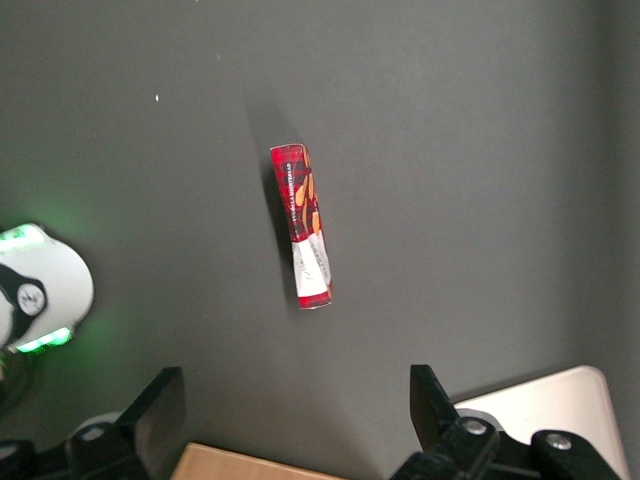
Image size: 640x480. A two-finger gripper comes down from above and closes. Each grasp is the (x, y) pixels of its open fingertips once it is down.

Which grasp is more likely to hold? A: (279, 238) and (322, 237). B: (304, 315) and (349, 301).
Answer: A

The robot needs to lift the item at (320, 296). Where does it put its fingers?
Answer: [[282, 230], [314, 225]]

